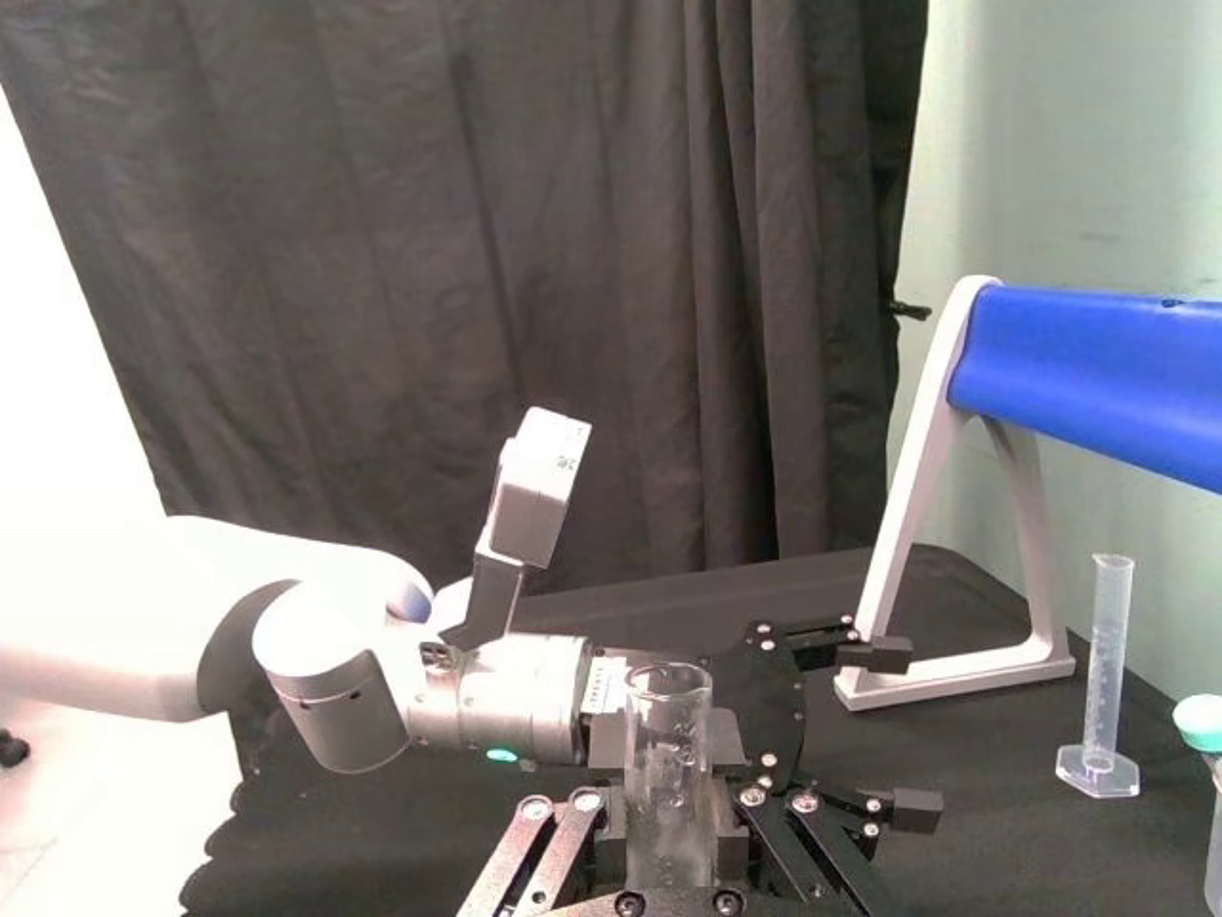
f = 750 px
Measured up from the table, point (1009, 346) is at 24.1 cm.
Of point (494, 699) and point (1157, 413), point (494, 699) is lower.
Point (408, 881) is 0.0 cm above the table.
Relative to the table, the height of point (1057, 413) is 21.6 cm.
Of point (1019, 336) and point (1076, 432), point (1076, 432) is lower.
